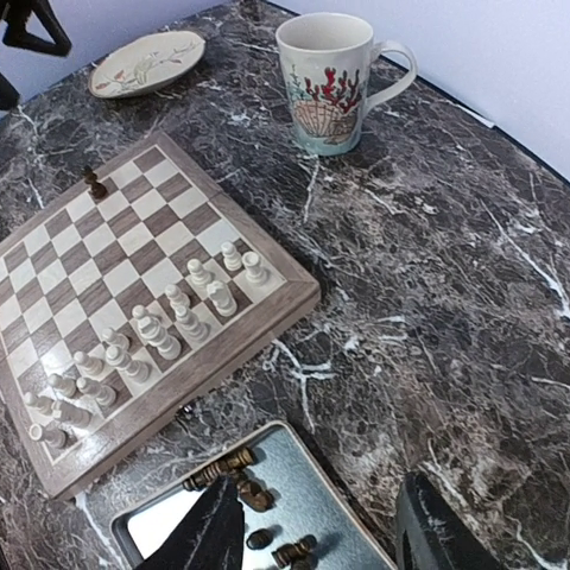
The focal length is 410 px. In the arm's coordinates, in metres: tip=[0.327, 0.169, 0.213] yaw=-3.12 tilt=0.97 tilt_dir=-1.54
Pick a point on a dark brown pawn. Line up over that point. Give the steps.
Dark brown pawn: at (261, 537)
Spot straight below the gripper: (324, 497)
Gap right in the picture: about -0.045 m
Gap up in the picture: about -0.031 m
Picture right, in the arm's axes = (cos(yaw), sin(yaw)) = (cos(-3.12), sin(-3.12)) = (-1.000, -0.022)
Picture up, in the arm's axes = (-sin(yaw), cos(yaw)) = (0.022, -1.000)
Move = gap right * picture right + gap up * picture up = -0.045 * (-1.000, -0.022) + (-0.031) * (0.022, -1.000) = (0.044, 0.032) m
Target = tip + move = (0.327, 0.169) + (0.044, 0.032) = (0.371, 0.201) m
Distance to move = sqrt(0.044^2 + 0.032^2) = 0.054 m
Lined up before the move (within 0.02 m)? 0.054 >= 0.02, so no
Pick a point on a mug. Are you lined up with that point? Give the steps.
Mug: at (317, 42)
Spot straight below the gripper: (324, 497)
Gap right in the picture: about 0.000 m
Gap up in the picture: about 0.408 m
Picture right, in the arm's axes = (cos(yaw), sin(yaw)) = (cos(-3.12), sin(-3.12)) = (-1.000, -0.022)
Picture up, in the arm's axes = (-sin(yaw), cos(yaw)) = (0.022, -1.000)
Move = gap right * picture right + gap up * picture up = 0.000 * (-1.000, -0.022) + 0.408 * (0.022, -1.000) = (0.009, -0.408) m
Target = tip + move = (0.327, 0.169) + (0.009, -0.408) = (0.336, -0.239) m
Distance to move = sqrt(0.009^2 + (-0.408)^2) = 0.408 m
Lined up (within 0.02 m)? 0.408 >= 0.02, so no
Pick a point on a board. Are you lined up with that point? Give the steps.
Board: at (69, 276)
Spot straight below the gripper: (324, 497)
Gap right in the picture: about -0.241 m
Gap up in the picture: about 0.178 m
Picture right, in the arm's axes = (cos(yaw), sin(yaw)) = (cos(-3.12), sin(-3.12)) = (-1.000, -0.022)
Picture up, in the arm's axes = (-sin(yaw), cos(yaw)) = (0.022, -1.000)
Move = gap right * picture right + gap up * picture up = -0.241 * (-1.000, -0.022) + 0.178 * (0.022, -1.000) = (0.245, -0.173) m
Target = tip + move = (0.327, 0.169) + (0.245, -0.173) = (0.572, -0.004) m
Distance to move = sqrt(0.245^2 + (-0.173)^2) = 0.300 m
Lined up (within 0.02 m)? 0.300 >= 0.02, so no
